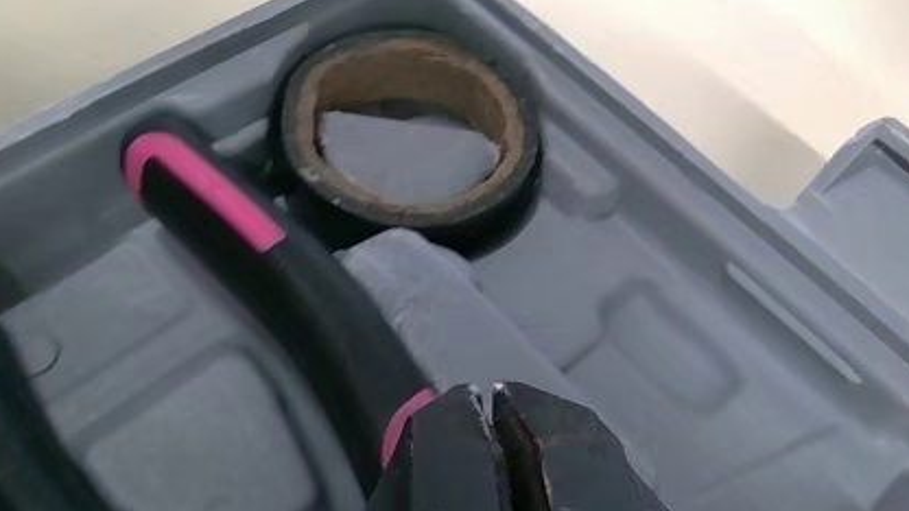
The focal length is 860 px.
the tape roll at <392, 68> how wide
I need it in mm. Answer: 39 mm
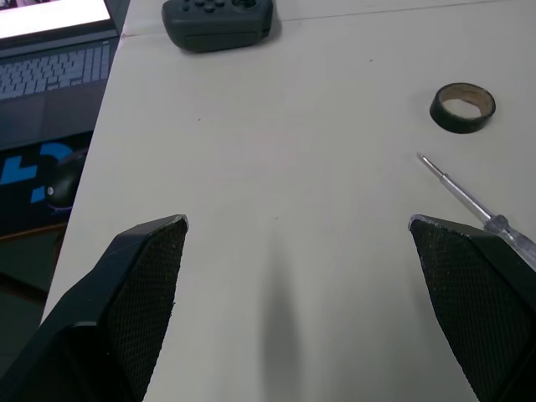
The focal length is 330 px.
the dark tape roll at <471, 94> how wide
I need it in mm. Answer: 38 mm
